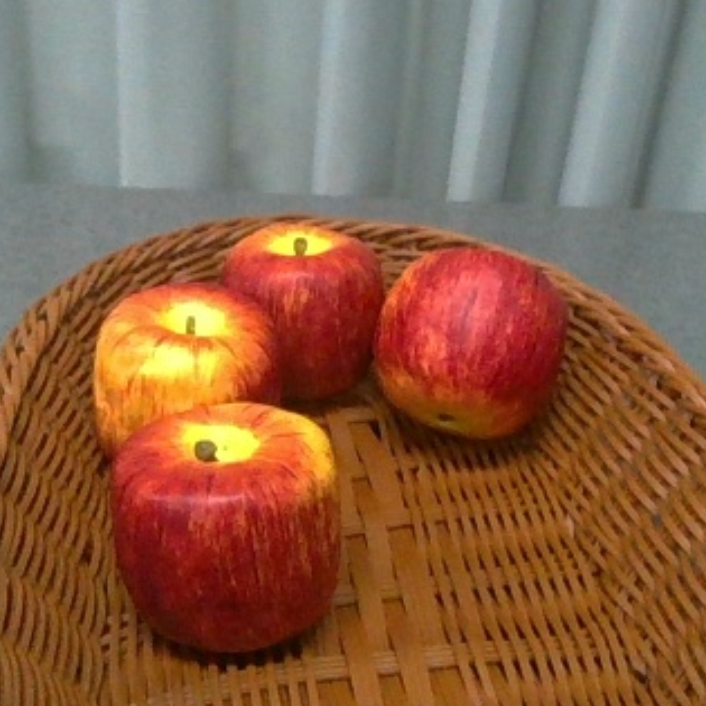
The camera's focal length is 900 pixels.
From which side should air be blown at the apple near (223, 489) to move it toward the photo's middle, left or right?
left
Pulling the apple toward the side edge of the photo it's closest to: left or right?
left
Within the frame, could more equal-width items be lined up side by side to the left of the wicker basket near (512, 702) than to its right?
yes
